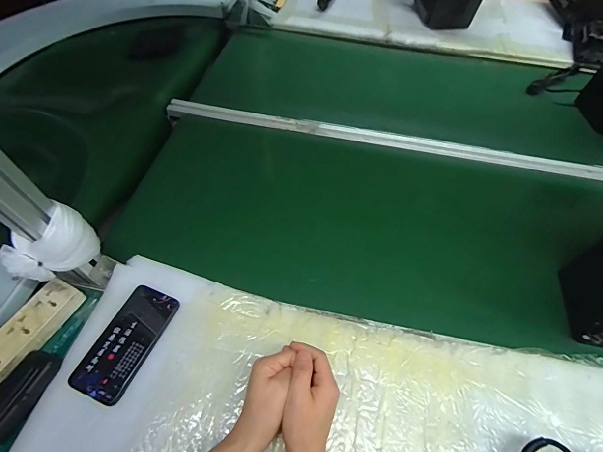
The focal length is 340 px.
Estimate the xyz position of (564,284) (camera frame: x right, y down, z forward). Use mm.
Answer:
(443, 98, 560)

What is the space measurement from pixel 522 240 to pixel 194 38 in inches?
39.63

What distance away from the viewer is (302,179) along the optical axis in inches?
31.48

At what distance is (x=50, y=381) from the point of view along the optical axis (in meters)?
0.473

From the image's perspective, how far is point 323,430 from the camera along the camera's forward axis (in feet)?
1.291

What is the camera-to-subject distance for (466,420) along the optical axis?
0.450 metres

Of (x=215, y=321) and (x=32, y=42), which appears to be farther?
(x=32, y=42)

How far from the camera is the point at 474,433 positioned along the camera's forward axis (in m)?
0.442

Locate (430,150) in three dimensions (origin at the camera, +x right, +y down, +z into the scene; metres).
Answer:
(0.294, -0.170, 0.763)

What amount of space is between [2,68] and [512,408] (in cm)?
135.1

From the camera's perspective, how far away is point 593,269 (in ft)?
1.633

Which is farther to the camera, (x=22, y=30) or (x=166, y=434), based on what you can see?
(x=22, y=30)

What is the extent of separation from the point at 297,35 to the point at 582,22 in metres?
0.877

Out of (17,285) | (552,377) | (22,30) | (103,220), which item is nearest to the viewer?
(552,377)

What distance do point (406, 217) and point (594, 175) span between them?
1.336 ft

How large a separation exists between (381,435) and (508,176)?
0.576 m

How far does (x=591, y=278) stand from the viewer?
497mm

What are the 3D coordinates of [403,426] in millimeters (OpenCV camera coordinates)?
(136, 266, 446)

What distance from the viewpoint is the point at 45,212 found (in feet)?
1.388

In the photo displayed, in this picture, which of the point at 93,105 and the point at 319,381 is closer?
the point at 319,381

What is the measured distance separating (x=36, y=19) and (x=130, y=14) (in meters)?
0.253

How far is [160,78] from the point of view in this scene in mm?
860

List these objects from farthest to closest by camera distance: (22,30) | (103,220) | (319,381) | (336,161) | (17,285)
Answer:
(22,30) > (336,161) > (103,220) > (17,285) > (319,381)
